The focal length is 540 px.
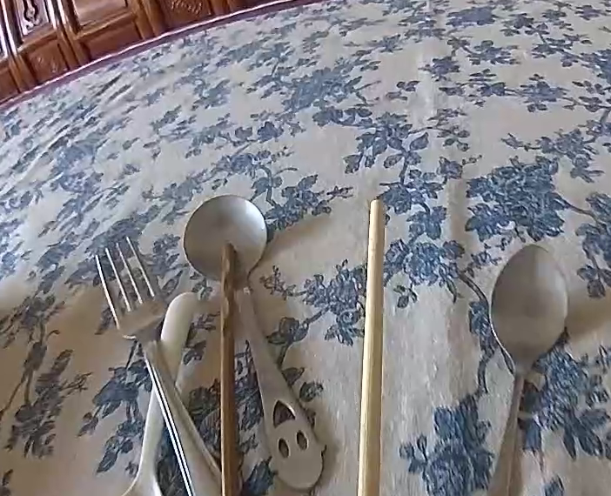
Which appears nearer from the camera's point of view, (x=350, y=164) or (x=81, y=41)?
(x=350, y=164)

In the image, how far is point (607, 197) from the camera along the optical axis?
0.230 m

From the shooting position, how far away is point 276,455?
0.174 metres

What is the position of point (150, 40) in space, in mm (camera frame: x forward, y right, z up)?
(1277, -399, 552)

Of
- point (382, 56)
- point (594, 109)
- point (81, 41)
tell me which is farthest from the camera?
point (81, 41)

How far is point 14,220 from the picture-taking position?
415 millimetres

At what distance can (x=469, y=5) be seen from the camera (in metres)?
0.503

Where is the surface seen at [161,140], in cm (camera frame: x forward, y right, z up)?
(41.6, -11.5, 9.0)

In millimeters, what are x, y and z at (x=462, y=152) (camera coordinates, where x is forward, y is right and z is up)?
(286, 84, 55)

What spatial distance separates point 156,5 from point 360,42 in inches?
41.53

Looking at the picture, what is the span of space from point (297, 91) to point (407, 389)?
0.949ft

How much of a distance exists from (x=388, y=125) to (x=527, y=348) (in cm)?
18.9

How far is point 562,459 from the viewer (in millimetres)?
144

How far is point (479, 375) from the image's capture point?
17.7 cm

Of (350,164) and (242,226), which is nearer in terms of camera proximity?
(242,226)

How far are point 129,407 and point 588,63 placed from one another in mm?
378

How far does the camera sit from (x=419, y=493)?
0.150 meters

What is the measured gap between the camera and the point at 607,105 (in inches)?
11.59

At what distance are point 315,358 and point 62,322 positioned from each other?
0.515 feet

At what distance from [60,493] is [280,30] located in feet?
1.686

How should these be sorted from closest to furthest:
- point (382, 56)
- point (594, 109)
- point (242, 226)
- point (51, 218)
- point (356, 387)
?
point (356, 387) → point (242, 226) → point (594, 109) → point (51, 218) → point (382, 56)

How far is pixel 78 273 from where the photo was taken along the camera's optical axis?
12.15 inches

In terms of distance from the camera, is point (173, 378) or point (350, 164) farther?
point (350, 164)
